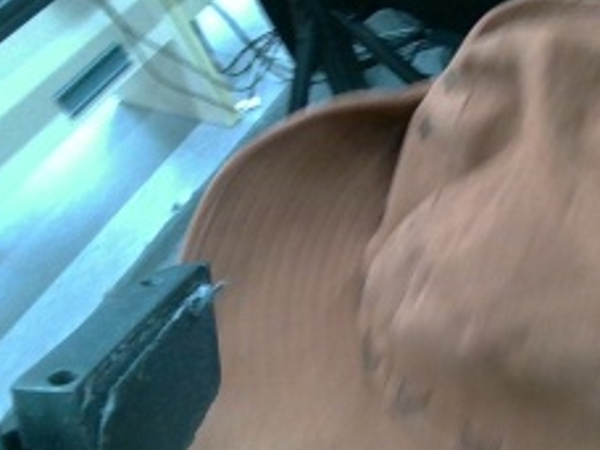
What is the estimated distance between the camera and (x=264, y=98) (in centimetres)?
181.3

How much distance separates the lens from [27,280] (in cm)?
172.3

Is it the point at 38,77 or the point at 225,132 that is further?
the point at 225,132

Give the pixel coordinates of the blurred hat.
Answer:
[569,227]

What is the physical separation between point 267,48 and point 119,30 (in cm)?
49.5

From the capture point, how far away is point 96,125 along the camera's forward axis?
207.2cm

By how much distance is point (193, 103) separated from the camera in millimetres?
1810

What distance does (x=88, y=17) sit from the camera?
139.4 cm

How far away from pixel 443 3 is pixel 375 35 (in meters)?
0.311

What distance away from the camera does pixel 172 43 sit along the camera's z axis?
1.564 metres

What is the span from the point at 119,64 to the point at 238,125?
421 mm

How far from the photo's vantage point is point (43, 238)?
180.9 centimetres

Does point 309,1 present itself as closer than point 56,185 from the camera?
Yes

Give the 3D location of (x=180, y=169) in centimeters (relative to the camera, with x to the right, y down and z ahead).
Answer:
(-34.9, -16.4, 181.0)

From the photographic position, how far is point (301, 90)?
59.24 inches

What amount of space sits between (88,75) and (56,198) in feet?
1.908

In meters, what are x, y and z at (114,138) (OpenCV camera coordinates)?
(-0.593, -0.281, 2.003)
